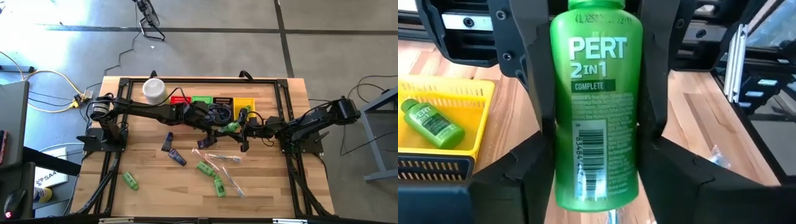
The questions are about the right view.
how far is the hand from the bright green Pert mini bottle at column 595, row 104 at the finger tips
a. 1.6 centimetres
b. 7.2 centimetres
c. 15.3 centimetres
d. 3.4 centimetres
d
